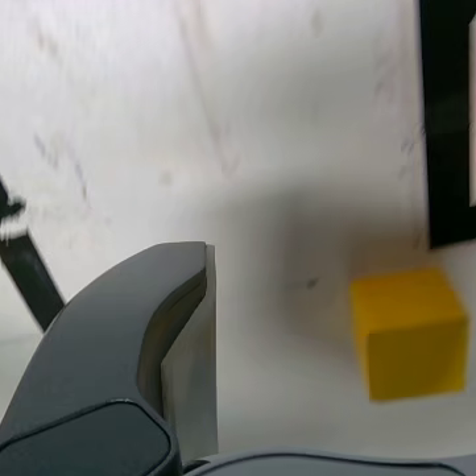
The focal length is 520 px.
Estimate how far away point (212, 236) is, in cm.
22.7
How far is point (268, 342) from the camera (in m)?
0.258
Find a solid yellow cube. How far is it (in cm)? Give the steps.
Position in the image: (409, 315)
Edges: (403, 272), (421, 396)
Span in the image = √((421 − 403)² + (396 − 272)²) = 125 px
Physical span ≈ 5.4 cm
Distance = focal length × physical span ÷ span in the image = 520 × 5.4 ÷ 125 = 22.5 cm
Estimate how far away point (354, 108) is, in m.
0.193
